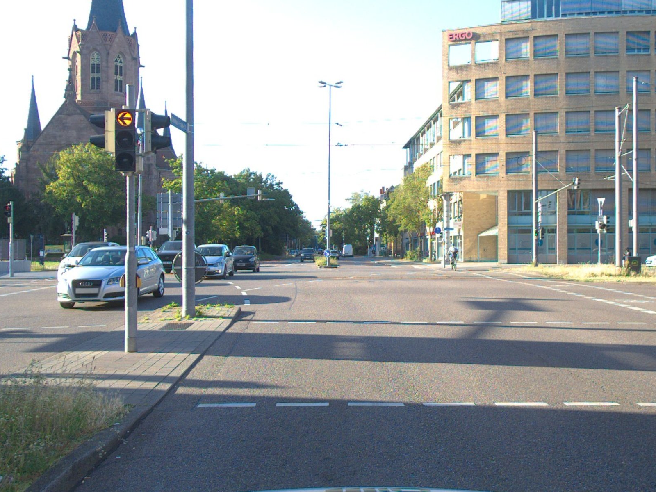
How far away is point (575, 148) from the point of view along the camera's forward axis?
62196mm

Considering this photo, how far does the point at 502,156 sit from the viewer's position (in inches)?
2513

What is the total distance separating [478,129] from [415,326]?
184 feet

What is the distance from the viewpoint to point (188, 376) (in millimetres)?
7617

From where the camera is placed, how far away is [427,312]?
554 inches

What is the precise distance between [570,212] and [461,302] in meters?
56.3

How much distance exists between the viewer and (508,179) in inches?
2506

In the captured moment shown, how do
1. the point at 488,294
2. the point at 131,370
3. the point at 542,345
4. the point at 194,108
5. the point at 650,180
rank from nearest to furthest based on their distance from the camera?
the point at 131,370 < the point at 542,345 < the point at 194,108 < the point at 488,294 < the point at 650,180

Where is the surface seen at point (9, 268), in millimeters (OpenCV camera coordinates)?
(-17188, 1179, 36136)

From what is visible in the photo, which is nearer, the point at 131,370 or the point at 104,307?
the point at 131,370

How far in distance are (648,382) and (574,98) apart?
60.3 m

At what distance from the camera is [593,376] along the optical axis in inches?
297

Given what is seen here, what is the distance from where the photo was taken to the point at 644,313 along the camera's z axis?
13975 millimetres

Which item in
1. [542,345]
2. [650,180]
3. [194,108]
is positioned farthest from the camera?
[650,180]

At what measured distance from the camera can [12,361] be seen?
28.9ft

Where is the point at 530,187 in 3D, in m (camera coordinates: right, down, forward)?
(19.43, -5.31, 63.09)

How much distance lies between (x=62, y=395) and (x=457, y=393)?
3704 mm

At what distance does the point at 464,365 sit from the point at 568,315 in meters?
6.34

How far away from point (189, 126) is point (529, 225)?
55.5m

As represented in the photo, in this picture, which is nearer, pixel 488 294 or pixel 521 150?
pixel 488 294

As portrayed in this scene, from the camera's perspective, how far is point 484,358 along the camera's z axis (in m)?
8.71

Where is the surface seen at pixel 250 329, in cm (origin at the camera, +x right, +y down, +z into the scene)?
(-135, 138, 1153)

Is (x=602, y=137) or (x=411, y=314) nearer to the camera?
(x=411, y=314)
